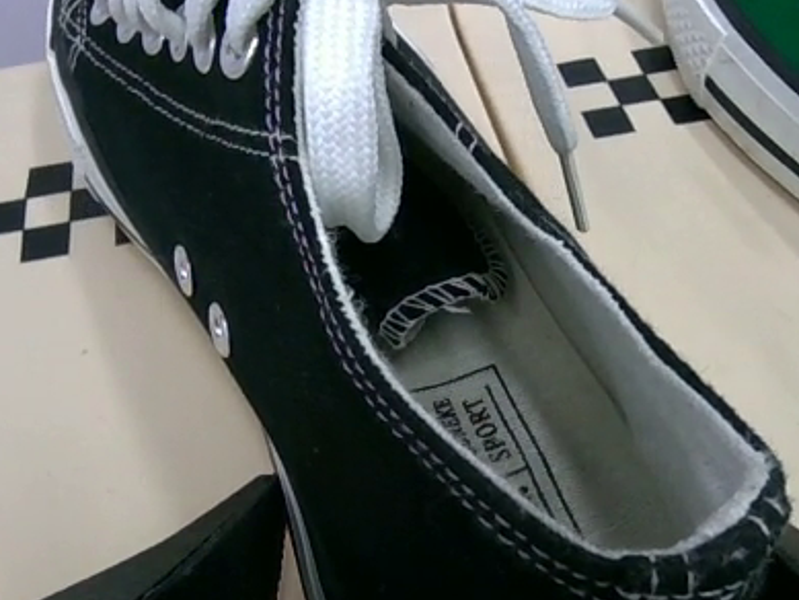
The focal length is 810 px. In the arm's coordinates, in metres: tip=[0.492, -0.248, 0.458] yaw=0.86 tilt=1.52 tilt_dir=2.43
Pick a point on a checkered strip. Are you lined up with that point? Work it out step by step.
Checkered strip: at (52, 208)
Going straight down, the gripper lands at: (494, 524)
Error right in the image ≈ -0.121 m
Error up in the image ≈ 0.099 m
Image right, in the arm's axes = (cos(yaw), sin(yaw)) = (cos(0.86), sin(0.86)) = (0.652, 0.758)
Image up, in the arm's axes = (-sin(yaw), cos(yaw)) = (-0.758, 0.652)
Move = error right · image right + error up · image up = -0.121 · (0.652, 0.758) + 0.099 · (-0.758, 0.652) = (-0.154, -0.027) m
New position = tip + move = (0.492, -0.248) + (-0.154, -0.027) = (0.338, -0.275) m
Length of the move = √((-0.154)² + (-0.027)²) = 0.156 m
Lined up (within 0.02 m)? 0.156 ≥ 0.02, so no
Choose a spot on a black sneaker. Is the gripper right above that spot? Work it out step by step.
Black sneaker: at (409, 416)
Going straight down, the gripper lands at: (494, 524)
Error right in the image ≈ -0.005 m
Error up in the image ≈ -0.024 m (as if seen from straight overhead; perspective puts the point's pixel above the landing spot)
Image right, in the arm's axes = (cos(yaw), sin(yaw)) = (cos(0.86), sin(0.86)) = (0.652, 0.758)
Image up, in the arm's axes = (-sin(yaw), cos(yaw)) = (-0.758, 0.652)
Move = error right · image right + error up · image up = -0.005 · (0.652, 0.758) + (-0.024) · (-0.758, 0.652) = (0.015, -0.019) m
New position = tip + move = (0.492, -0.248) + (0.015, -0.019) = (0.507, -0.267) m
Length of the move = √(0.015² + (-0.019)²) = 0.024 m
Lined up (within 0.02 m)? 0.024 ≥ 0.02, so no
